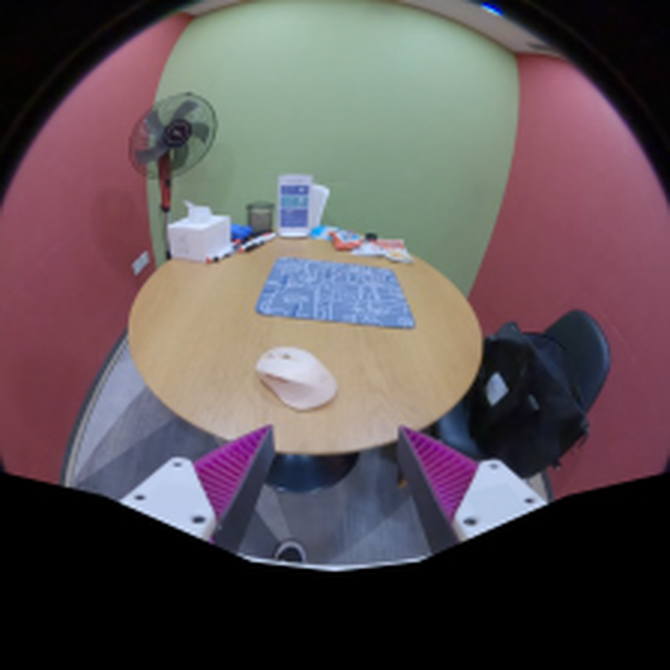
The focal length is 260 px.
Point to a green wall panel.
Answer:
[375,106]

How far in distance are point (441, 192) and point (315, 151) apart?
2.671 ft

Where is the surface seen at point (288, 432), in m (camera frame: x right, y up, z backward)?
(-0.055, -0.115, -0.289)

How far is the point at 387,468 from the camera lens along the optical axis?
3.212ft

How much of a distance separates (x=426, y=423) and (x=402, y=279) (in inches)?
16.20

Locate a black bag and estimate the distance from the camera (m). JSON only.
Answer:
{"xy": [539, 390], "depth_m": 0.437}

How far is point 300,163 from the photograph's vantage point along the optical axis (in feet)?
4.11

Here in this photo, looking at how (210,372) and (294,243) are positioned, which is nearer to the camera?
(210,372)

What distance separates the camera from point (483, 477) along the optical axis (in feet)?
0.28

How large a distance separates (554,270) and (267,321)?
1.47 meters

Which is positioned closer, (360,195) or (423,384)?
(423,384)

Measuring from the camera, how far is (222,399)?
1.014ft

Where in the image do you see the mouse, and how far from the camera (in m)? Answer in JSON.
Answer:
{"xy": [294, 375], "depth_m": 0.307}

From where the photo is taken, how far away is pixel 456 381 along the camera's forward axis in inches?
15.22

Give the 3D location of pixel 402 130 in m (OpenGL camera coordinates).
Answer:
(0.386, 1.180, -1.126)

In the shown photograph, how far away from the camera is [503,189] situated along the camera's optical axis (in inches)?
52.27

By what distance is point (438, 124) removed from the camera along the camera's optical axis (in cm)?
107.8

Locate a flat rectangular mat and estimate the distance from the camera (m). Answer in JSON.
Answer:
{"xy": [333, 291], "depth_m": 0.542}

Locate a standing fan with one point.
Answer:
[174,136]

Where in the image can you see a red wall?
(76,180)

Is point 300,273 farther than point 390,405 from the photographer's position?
Yes

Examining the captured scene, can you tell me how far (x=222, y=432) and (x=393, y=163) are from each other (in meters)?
1.57

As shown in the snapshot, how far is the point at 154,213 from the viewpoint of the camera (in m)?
1.32
